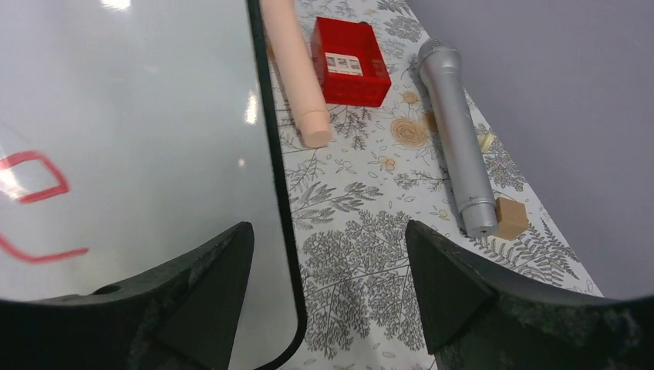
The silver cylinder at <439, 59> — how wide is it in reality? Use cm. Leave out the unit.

3.1

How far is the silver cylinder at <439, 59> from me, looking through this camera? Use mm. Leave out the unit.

353

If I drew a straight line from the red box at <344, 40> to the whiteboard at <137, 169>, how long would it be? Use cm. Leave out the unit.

30.7

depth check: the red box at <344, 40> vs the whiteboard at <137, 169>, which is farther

red box

